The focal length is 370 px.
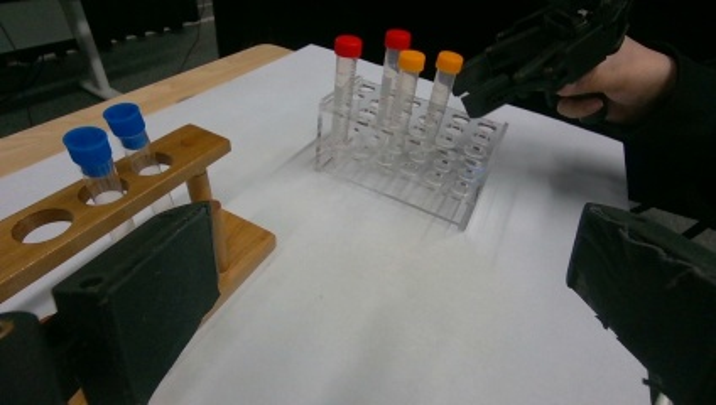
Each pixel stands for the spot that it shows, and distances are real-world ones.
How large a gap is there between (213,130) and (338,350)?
27.9 centimetres

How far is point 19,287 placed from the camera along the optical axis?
0.149 m

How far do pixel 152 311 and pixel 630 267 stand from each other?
0.088 metres

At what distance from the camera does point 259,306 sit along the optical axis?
9.59 inches

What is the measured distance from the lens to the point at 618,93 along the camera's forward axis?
31.6cm

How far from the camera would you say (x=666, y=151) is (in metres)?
0.340

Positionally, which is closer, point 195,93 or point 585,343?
point 585,343

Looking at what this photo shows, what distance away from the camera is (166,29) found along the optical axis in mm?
2191

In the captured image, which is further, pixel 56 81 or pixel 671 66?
pixel 56 81

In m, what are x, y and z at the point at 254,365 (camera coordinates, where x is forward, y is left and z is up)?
(0.213, 0.060, -0.096)

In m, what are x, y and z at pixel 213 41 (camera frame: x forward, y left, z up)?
(2.185, 0.857, 0.968)

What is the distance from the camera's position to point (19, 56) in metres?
1.644

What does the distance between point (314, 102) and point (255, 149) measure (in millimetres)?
129

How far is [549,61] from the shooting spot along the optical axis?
0.929ft

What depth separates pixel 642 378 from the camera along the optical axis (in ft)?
0.772

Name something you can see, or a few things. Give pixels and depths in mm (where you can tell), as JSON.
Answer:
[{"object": "acrylic rack", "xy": [406, 161]}, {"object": "wooden rack", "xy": [108, 203], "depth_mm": 183}]

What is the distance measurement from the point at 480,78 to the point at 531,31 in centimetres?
5.6
